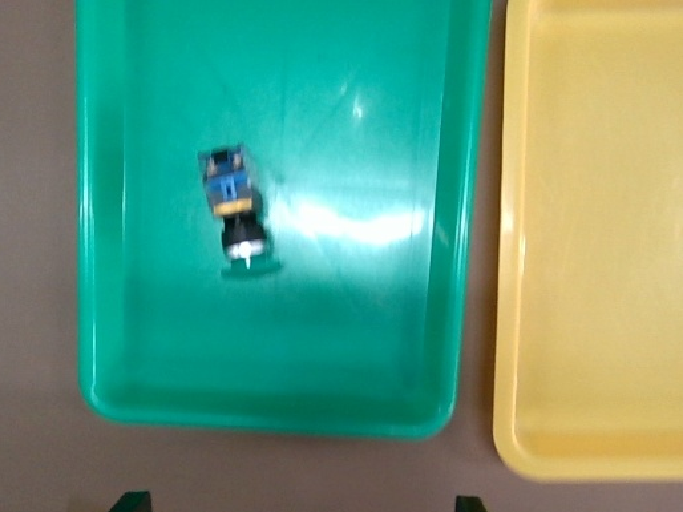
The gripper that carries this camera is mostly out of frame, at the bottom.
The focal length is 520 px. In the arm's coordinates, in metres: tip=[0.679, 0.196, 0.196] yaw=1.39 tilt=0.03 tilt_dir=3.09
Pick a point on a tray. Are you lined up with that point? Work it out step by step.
Tray: pixel (352, 359)
Going straight down, the gripper lands at: (325, 381)
Gap right in the image ≈ 0.020 m
Gap up in the image ≈ 0.015 m
Image right, in the arm's axes = (cos(yaw), sin(yaw)) = (cos(1.39), sin(1.39)) = (0.180, 0.984)
Image up, in the arm's axes = (-sin(yaw), cos(yaw)) = (-0.984, 0.180)
Move = gap right * image right + gap up * image up = 0.020 * (0.180, 0.984) + 0.015 * (-0.984, 0.180) = (-0.011, 0.022) m
Goal = tip + move = (0.679, 0.196) + (-0.011, 0.022) = (0.668, 0.218) m
Distance to move = sqrt((-0.011)^2 + 0.022^2) = 0.025 m
Lined up (within 0.02 m)? 0.025 >= 0.02, so no
